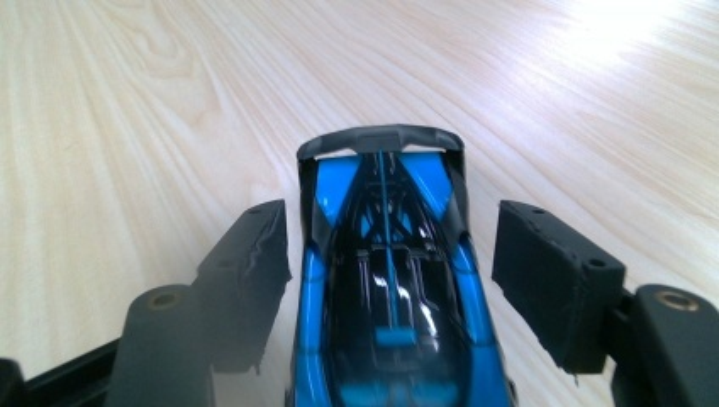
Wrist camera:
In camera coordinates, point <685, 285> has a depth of 14 cm.
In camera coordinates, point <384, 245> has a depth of 12 cm.
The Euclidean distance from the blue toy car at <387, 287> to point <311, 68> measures 18 cm.
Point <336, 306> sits 12 cm from the camera.
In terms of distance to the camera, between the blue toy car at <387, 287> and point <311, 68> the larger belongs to point <311, 68>.
